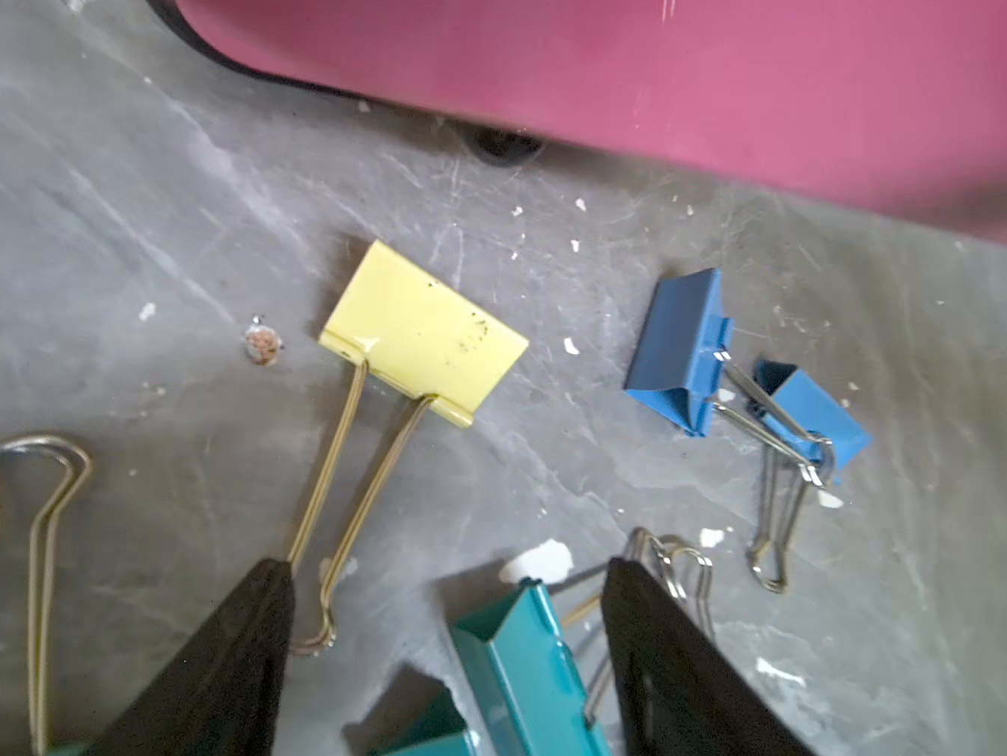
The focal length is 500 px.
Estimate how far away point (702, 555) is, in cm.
18.1
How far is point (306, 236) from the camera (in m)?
0.15
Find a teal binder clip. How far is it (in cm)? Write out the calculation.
Position in the image: (514, 653)
Opposite edges: (480, 708), (578, 670)
Span in pixels = √((578 - 480)² + (708 - 670)²) = 105 px
Real span ≈ 2.9 cm
Distance from the camera = focal length · real span / span in pixels = 500 · 2.9 / 105 = 13.8 cm
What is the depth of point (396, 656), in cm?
13.3
